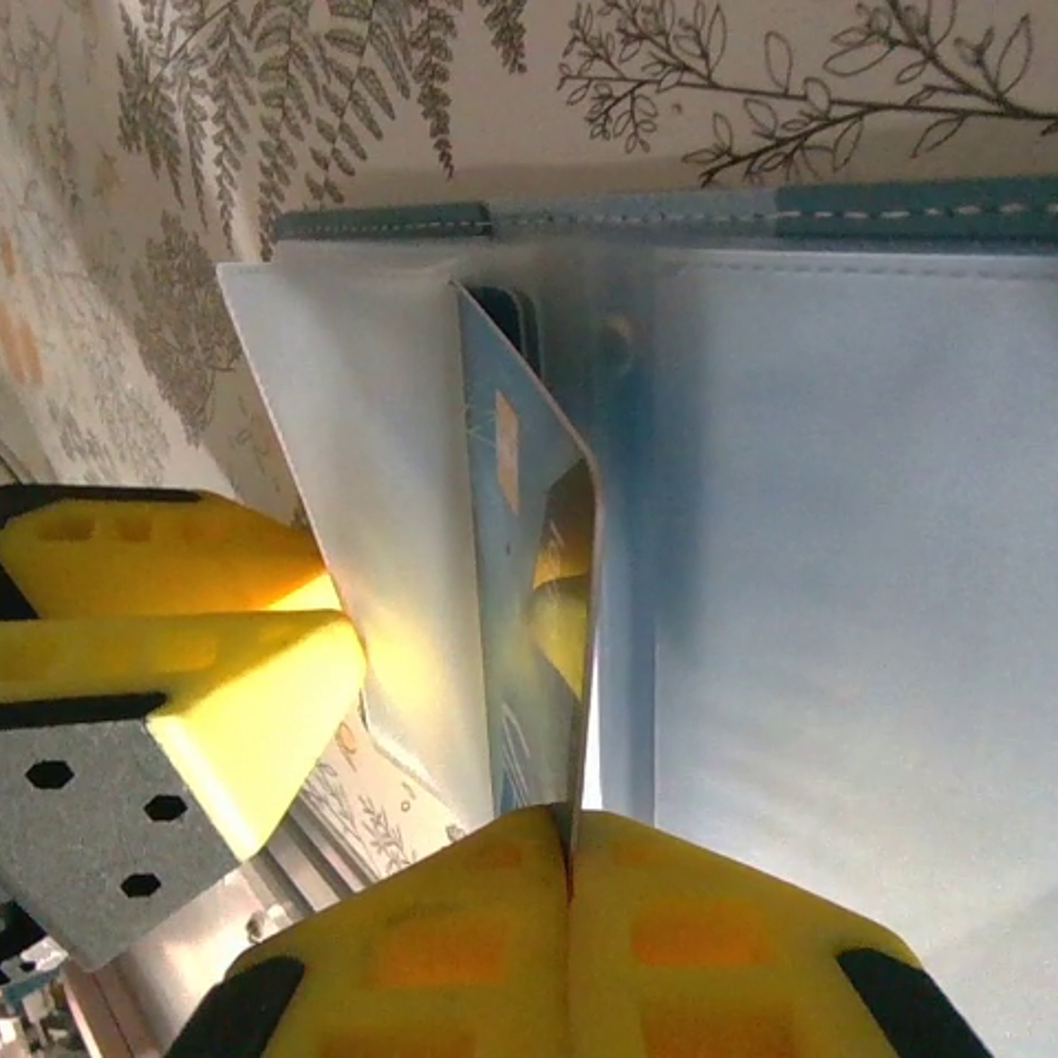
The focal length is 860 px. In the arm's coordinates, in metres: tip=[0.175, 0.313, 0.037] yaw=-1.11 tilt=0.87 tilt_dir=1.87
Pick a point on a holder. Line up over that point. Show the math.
Holder: pixel (904, 552)
Spot straight below the gripper: (706, 774)
Error right in the picture ~ 0.022 m
Error up in the picture ~ 0.036 m
Picture right, in the arm's axes = (cos(yaw), sin(yaw)) = (cos(-1.11), sin(-1.11)) = (0.445, -0.896)
Picture up, in the arm's axes = (-sin(yaw), cos(yaw)) = (0.896, 0.445)
Move = error right * picture right + error up * picture up = 0.022 * (0.445, -0.896) + 0.036 * (0.896, 0.445) = (0.042, -0.004) m
Goal = tip + move = (0.175, 0.313) + (0.042, -0.004) = (0.217, 0.309) m
Length of the move = sqrt(0.042**2 + (-0.004)**2) = 0.042 m
Lined up to begin with (within 0.02 m)? 0.042 >= 0.02, so no
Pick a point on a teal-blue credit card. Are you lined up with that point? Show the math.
Teal-blue credit card: pixel (534, 574)
Spot straight below the gripper: (706, 774)
Error right in the picture ~ -0.021 m
Error up in the picture ~ 0.024 m
Picture right, in the arm's axes = (cos(yaw), sin(yaw)) = (cos(-1.11), sin(-1.11)) = (0.445, -0.896)
Picture up, in the arm's axes = (-sin(yaw), cos(yaw)) = (0.896, 0.445)
Move = error right * picture right + error up * picture up = -0.021 * (0.445, -0.896) + 0.024 * (0.896, 0.445) = (0.012, 0.029) m
Goal = tip + move = (0.175, 0.313) + (0.012, 0.029) = (0.187, 0.342) m
Length of the move = sqrt(0.012**2 + 0.029**2) = 0.031 m
Lined up (within 0.02 m)? 0.031 >= 0.02, so no
